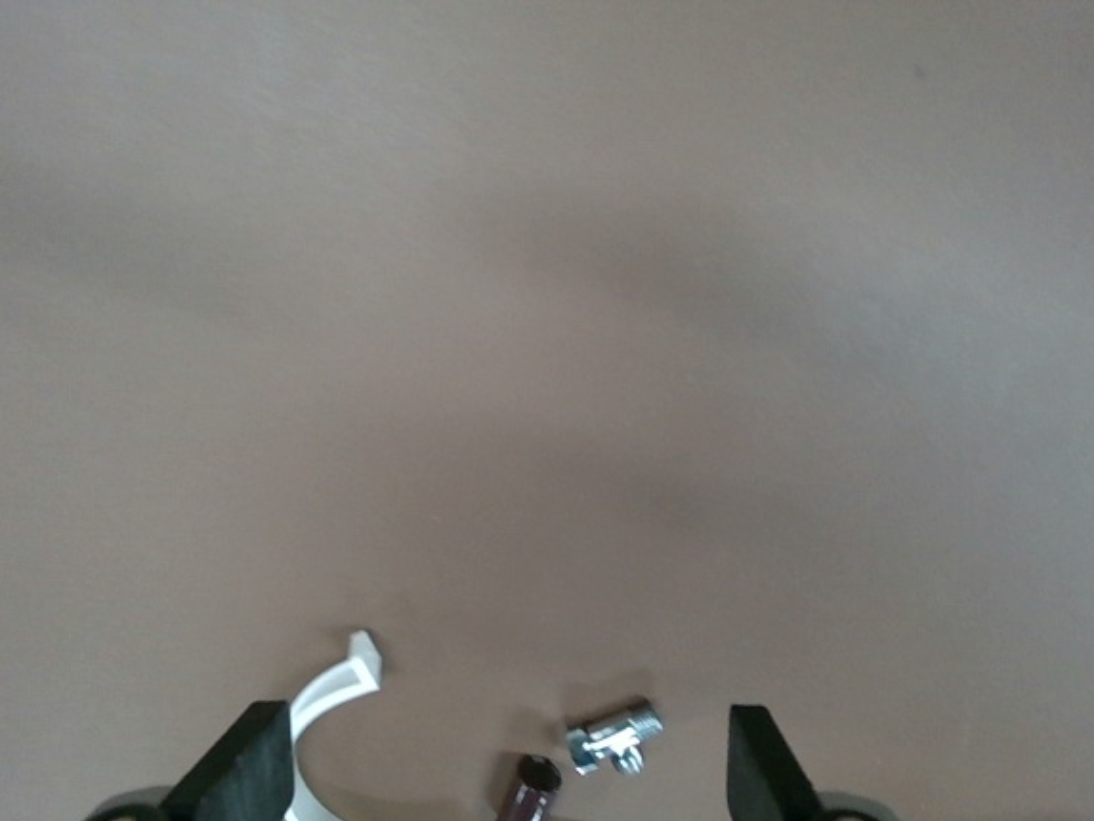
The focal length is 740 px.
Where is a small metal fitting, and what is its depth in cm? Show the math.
Pixel: (611, 736)
Endpoints: (573, 763), (663, 726)
Size in pixels = √((663 - 573)² + (763 - 726)²) = 97 px
Actual size ≈ 6.0 cm
Depth = focal length × actual size / size in pixels = 740 × 6.0 / 97 = 45.8 cm
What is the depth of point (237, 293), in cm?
35.4
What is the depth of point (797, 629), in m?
0.452
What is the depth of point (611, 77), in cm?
33.0
